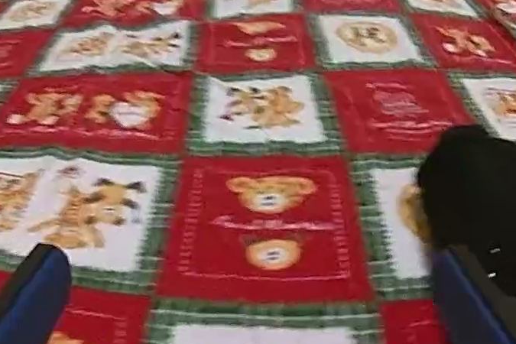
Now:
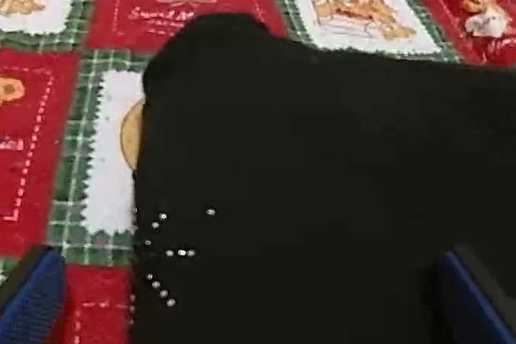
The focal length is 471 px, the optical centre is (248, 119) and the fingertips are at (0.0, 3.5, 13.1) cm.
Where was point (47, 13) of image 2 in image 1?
[304, 126]
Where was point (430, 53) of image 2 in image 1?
out of view
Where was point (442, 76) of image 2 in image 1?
out of view
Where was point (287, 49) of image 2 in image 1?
[510, 146]
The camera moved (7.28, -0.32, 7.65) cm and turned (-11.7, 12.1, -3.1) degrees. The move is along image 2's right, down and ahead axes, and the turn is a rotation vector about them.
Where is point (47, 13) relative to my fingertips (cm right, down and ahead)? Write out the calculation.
Same point in image 1: (304, 126)
Lens distortion: too large to triangulate
Estimated depth ≈ 21.1 cm
Right of the camera ≈ -9.8 cm
Down from the camera ≈ -5.2 cm
Offset = (right, down, depth) - fingertips = (-9.8, -5.2, 21.1) - (0.0, 3.5, 13.1) = (-9.8, -8.7, 8.0) cm
If I closed now, would that point be between the fingertips? no
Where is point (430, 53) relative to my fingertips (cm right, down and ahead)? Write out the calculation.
Same point in image 1: out of view, so can't triangulate
Estimated depth ≈ 23.2 cm
Right of the camera ≈ 9.6 cm
Down from the camera ≈ -3.5 cm
Offset = (right, down, depth) - fingertips = (9.6, -3.5, 23.2) - (0.0, 3.5, 13.1) = (9.6, -7.0, 10.1) cm
If I closed now, would that point be between the fingertips? no
